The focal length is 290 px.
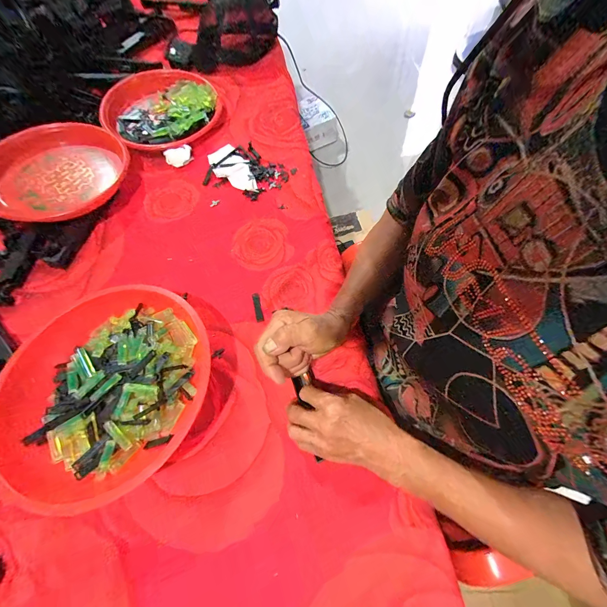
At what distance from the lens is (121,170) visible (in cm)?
61.0

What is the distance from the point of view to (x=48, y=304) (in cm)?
49.0

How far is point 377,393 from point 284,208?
362mm

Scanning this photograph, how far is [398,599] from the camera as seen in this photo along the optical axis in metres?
0.275

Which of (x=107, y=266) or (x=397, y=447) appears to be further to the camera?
(x=107, y=266)

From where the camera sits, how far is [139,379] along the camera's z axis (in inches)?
14.51

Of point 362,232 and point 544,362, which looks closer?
point 544,362

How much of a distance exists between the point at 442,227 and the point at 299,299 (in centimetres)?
24.6

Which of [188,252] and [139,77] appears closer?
[188,252]

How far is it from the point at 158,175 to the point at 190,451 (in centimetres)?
53.6

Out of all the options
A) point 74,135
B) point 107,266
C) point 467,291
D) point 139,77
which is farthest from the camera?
point 139,77

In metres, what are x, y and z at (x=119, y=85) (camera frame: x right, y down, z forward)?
(-0.435, -0.513, 0.687)

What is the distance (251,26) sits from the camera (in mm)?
800

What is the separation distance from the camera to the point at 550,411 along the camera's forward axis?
0.173 m

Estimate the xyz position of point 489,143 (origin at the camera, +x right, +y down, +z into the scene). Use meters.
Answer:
(0.133, -0.114, 0.208)

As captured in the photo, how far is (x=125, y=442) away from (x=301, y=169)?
0.531 meters

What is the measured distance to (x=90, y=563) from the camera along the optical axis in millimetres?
310

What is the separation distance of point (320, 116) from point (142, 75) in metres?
0.809

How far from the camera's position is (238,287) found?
45.9cm

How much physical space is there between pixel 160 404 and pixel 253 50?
38.84 inches

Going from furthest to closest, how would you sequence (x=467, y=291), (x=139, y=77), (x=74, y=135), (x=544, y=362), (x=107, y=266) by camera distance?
(x=139, y=77), (x=74, y=135), (x=107, y=266), (x=467, y=291), (x=544, y=362)

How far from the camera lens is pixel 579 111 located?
15.4 centimetres

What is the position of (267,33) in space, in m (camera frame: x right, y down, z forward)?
(-0.106, -0.803, 0.867)
